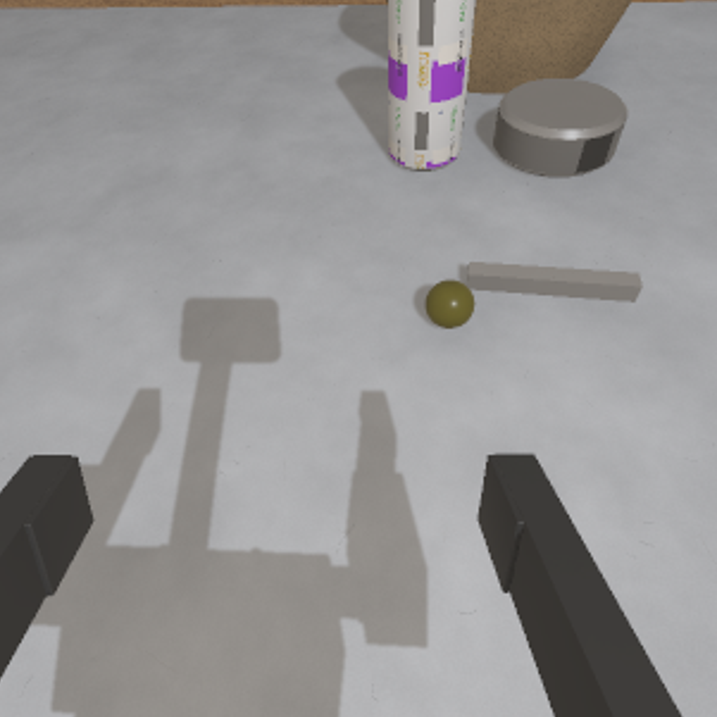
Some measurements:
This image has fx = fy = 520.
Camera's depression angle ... 52°
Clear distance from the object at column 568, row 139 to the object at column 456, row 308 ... 0.139 m
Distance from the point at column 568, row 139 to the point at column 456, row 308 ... 0.163 m
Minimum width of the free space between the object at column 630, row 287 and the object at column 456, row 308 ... 0.014 m
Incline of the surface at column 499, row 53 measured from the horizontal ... 71°
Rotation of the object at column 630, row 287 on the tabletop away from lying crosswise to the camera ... 10°
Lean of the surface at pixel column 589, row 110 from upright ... 90°
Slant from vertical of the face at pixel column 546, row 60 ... 19°
